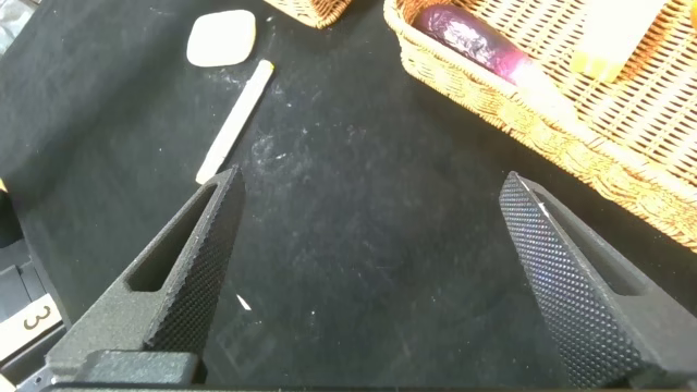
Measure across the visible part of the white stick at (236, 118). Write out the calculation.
Physical size ≈ 15.6 cm
Edges: (200, 183), (269, 62)
Apparent size = √((269 − 200)² + (183 − 62)²) = 139 px
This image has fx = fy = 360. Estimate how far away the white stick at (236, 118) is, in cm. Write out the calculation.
Depth = focal length × physical size ÷ apparent size = 360 × 15.6 ÷ 139 = 40.4 cm
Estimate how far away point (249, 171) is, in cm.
37.8
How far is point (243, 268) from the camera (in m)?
0.352
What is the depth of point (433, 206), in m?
0.299
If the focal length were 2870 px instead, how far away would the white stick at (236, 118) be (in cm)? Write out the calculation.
Depth = focal length × physical size ÷ apparent size = 2870 × 15.6 ÷ 139 = 322.1 cm
